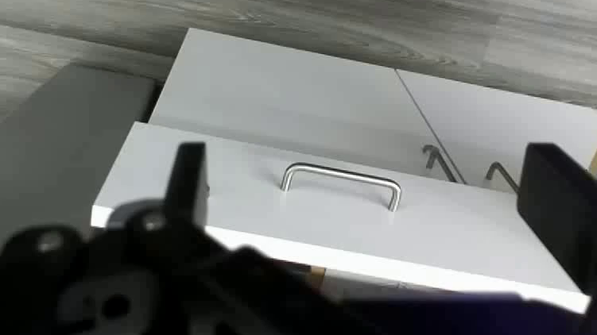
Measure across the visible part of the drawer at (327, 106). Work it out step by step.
Real size: about 42.4 cm
Edges: (169, 75), (428, 126)
Size in the image = sqrt((428 - 169)^2 + (126 - 75)^2) = 264 px
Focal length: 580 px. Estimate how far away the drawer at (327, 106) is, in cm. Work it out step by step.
Depth = focal length * real size / size in the image = 580 * 42.4 / 264 = 93.2 cm
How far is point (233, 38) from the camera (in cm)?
120.2
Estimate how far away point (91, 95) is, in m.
1.206
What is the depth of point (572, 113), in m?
1.129
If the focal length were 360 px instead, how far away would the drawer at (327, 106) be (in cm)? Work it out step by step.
Depth = focal length * real size / size in the image = 360 * 42.4 / 264 = 57.8 cm
